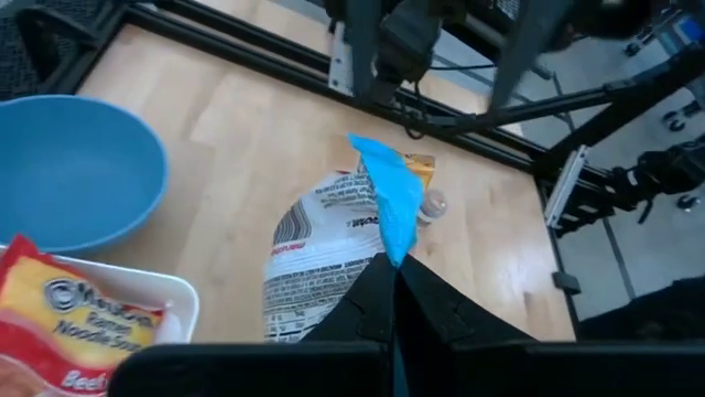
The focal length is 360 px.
the camera and the spot at [252, 289] less than 50 centimeters apart? Reply YES or NO.
YES.
What is the true 3D distance from the spot at [279, 274] to the spot at [676, 248]?
About 338.1 centimeters apart.
How far into the scene is the spot at [676, 248], counting from the camera?
About 254.7 centimeters.
How far away from the viewer does the spot at [243, 172] sit?
Around 43.7 centimeters.
How much distance separates the camera from the spot at [587, 242]?
Depth: 213.7 centimeters.
Compare the depth of the spot at [279, 274] and the spot at [149, 186]; which is closer to the camera?
the spot at [279, 274]
How far does the spot at [243, 172] sit from the spot at [322, 245]?
That's roughly 33.8 centimeters.
